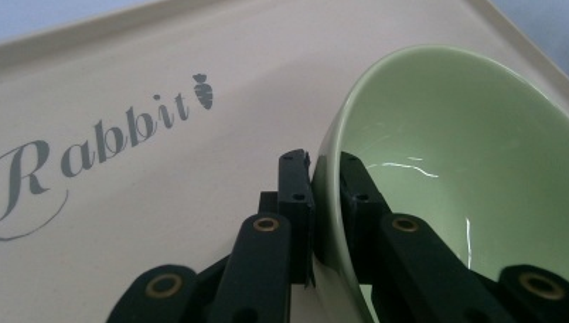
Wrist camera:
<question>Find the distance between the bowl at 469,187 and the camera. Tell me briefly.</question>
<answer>13.6 cm, roughly.</answer>
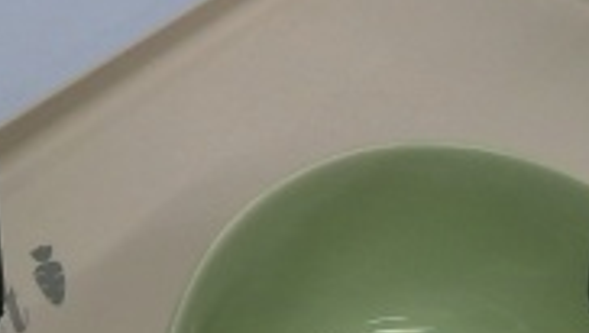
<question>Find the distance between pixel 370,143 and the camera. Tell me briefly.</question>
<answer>24.5 cm, roughly.</answer>
